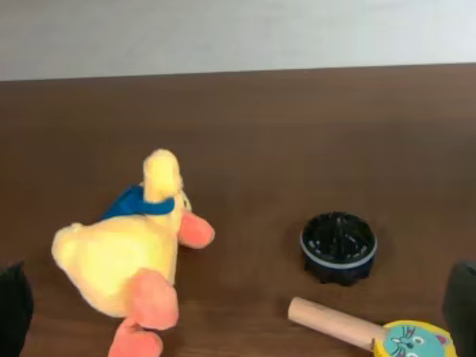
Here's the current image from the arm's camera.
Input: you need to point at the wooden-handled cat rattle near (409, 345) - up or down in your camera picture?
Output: down
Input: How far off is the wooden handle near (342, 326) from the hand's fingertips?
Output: approx. 7.6 inches
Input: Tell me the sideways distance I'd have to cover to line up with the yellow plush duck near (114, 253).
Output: left by 3.0 inches
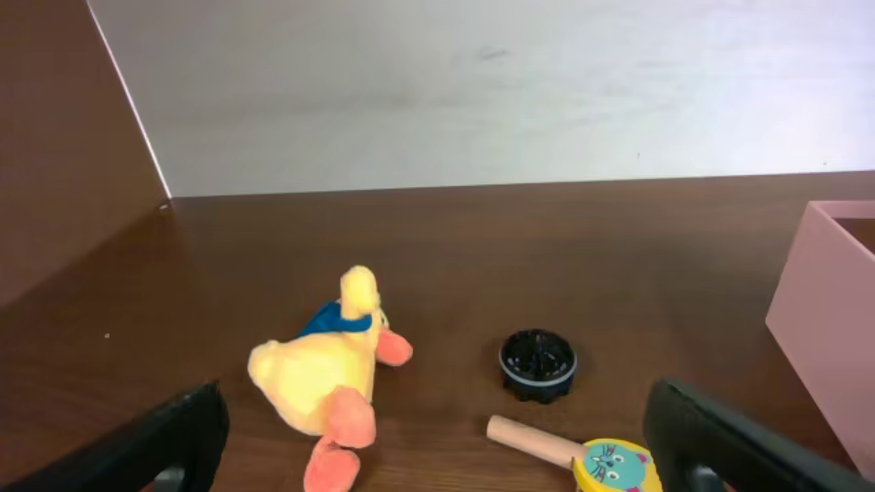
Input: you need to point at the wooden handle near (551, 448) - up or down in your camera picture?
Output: down
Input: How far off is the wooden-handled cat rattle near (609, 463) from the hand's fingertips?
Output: approx. 7.5 inches
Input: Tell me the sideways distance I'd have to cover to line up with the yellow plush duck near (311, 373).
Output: left by 3.0 inches
